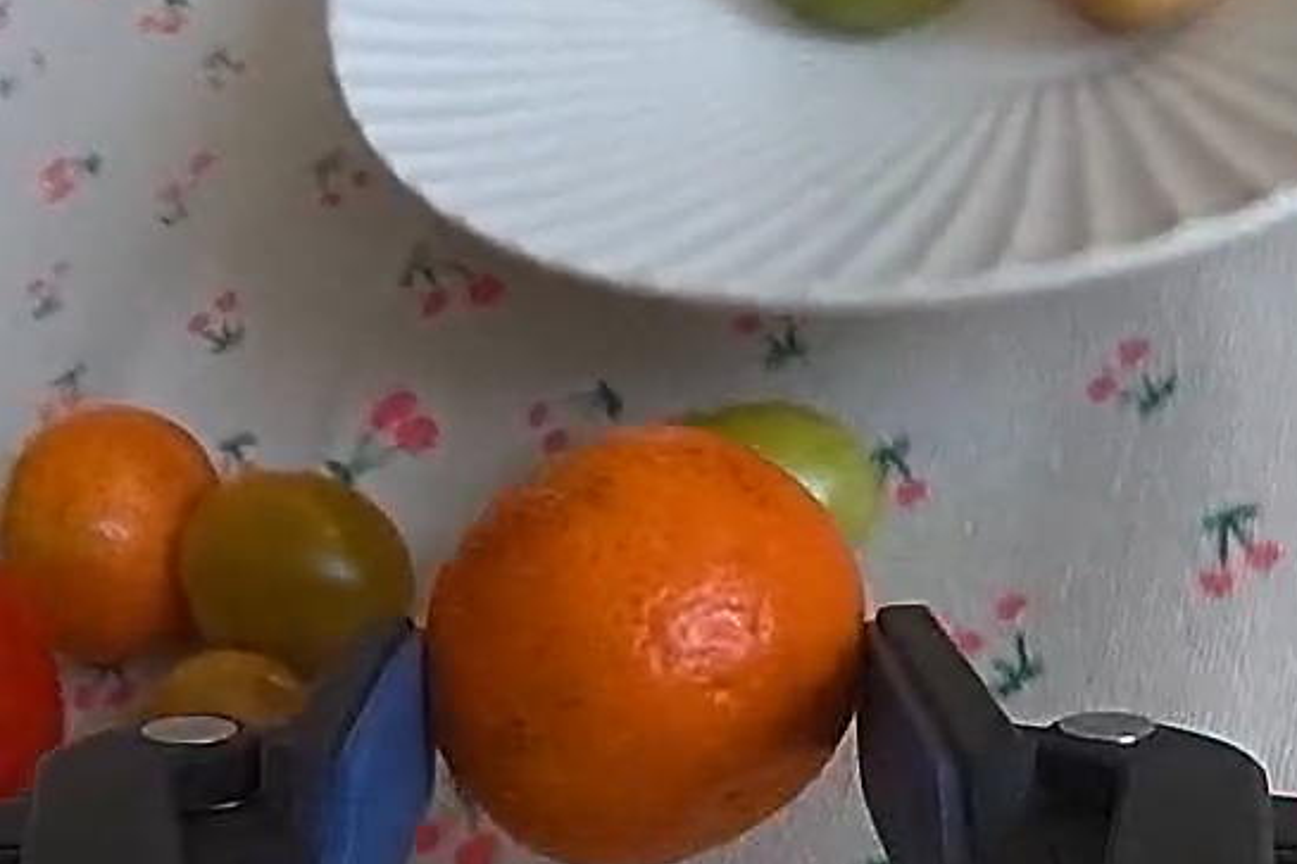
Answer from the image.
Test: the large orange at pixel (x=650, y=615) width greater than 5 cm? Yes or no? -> No.
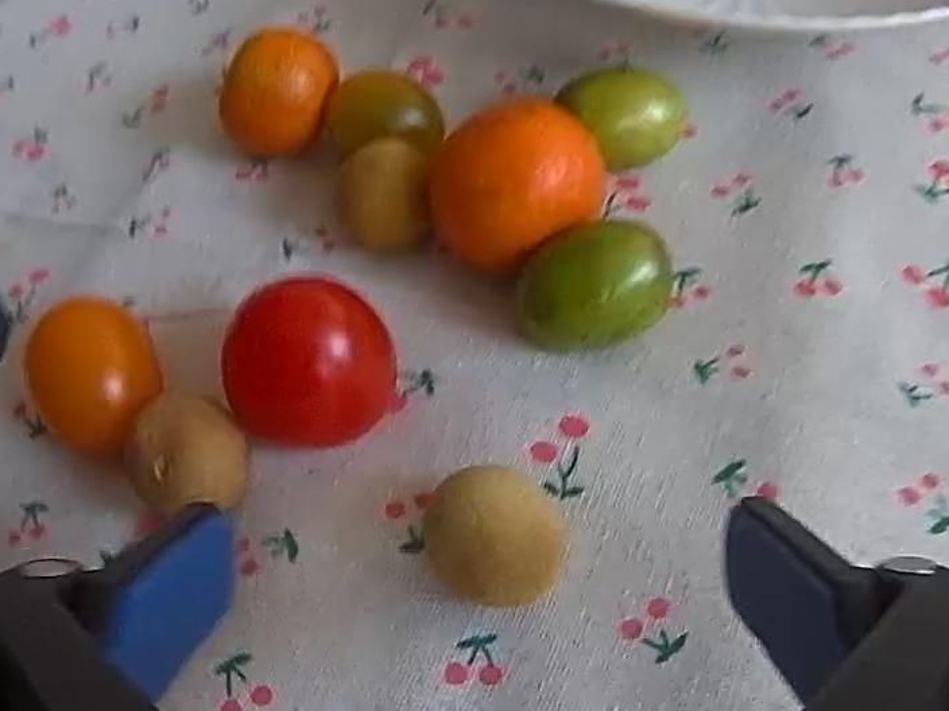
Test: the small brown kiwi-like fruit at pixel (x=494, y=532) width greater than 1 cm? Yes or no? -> Yes.
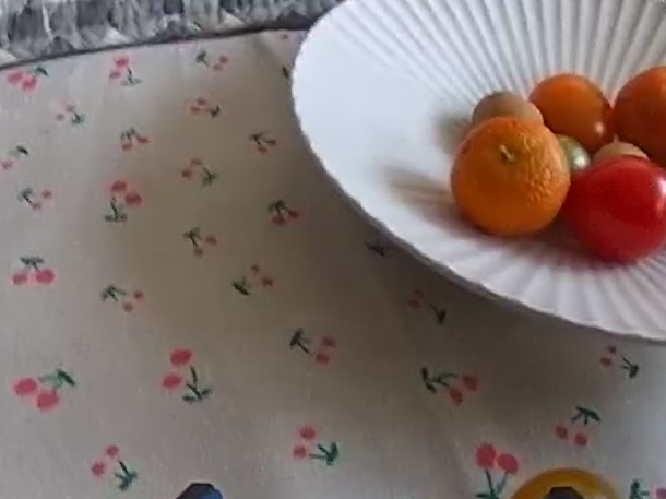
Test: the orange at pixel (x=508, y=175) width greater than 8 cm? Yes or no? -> No.
